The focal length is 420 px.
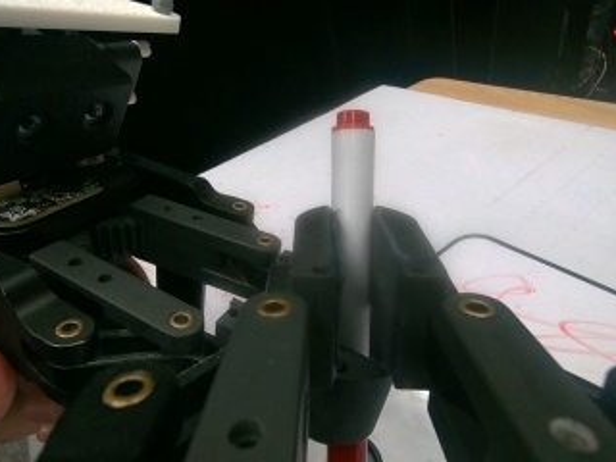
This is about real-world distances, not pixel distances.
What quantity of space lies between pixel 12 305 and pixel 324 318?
75 millimetres

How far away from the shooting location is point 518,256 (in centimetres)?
26.5

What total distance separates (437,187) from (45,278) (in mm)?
305

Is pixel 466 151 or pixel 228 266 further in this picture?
pixel 466 151

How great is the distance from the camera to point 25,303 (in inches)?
3.96

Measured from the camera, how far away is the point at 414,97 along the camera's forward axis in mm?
522

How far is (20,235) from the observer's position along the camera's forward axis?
0.11 m

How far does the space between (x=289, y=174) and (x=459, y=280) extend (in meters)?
0.22

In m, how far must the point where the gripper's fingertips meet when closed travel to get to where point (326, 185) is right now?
0.28

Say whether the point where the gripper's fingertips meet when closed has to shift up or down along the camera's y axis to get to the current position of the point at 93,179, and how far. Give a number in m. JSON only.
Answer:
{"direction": "up", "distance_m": 0.023}

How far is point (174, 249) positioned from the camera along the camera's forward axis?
142 mm

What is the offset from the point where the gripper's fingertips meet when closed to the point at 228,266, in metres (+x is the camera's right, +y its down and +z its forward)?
(-0.039, 0.006, 0.030)

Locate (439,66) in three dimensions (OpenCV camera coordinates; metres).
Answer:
(0.432, -0.538, 1.350)

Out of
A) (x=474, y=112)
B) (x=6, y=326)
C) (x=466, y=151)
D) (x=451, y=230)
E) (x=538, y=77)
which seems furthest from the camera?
(x=538, y=77)

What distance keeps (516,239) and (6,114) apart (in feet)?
0.93

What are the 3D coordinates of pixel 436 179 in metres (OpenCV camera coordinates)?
(0.112, -0.045, 0.363)

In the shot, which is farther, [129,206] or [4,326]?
[129,206]

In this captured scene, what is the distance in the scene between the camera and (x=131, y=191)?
14.5cm

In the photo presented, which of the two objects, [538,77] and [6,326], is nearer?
[6,326]

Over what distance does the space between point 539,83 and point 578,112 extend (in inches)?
50.83

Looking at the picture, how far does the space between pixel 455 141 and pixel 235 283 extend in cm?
33.5

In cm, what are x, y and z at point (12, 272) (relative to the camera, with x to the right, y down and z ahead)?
(-7.0, 1.0, 10.1)

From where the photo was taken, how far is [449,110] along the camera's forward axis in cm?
47.1

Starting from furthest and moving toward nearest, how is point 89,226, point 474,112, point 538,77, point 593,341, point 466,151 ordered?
point 538,77, point 474,112, point 466,151, point 593,341, point 89,226

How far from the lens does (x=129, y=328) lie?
102 mm

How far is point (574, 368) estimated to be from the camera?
19.7cm

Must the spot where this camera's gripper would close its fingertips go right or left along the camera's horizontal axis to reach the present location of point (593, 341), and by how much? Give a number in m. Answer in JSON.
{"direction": "right", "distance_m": 0.133}
